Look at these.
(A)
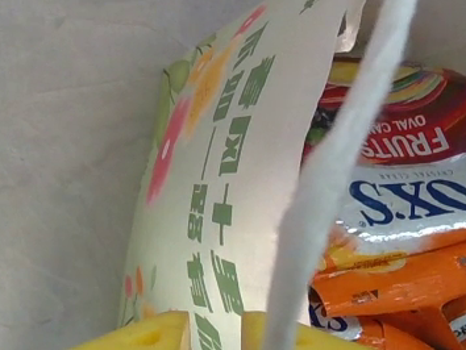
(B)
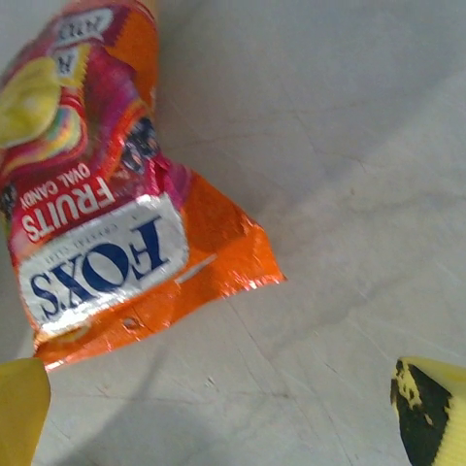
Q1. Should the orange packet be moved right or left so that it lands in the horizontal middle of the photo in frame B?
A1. right

